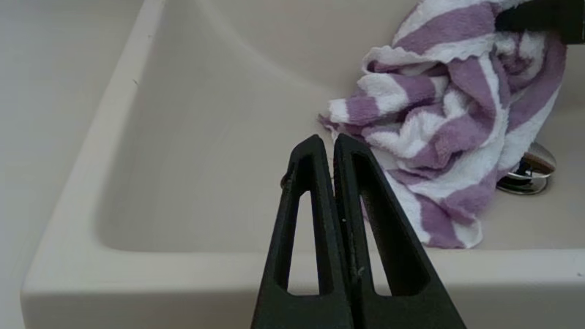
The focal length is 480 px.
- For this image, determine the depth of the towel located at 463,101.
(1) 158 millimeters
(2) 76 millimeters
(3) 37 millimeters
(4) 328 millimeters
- 4
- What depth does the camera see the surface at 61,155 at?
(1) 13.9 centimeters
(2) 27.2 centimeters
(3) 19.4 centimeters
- 2
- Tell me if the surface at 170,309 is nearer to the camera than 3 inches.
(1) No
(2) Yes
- 1
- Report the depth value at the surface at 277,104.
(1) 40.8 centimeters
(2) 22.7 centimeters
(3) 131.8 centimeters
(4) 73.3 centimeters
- 1
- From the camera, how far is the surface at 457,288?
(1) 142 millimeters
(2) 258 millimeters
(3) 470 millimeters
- 1
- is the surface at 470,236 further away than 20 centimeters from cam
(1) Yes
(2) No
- 1
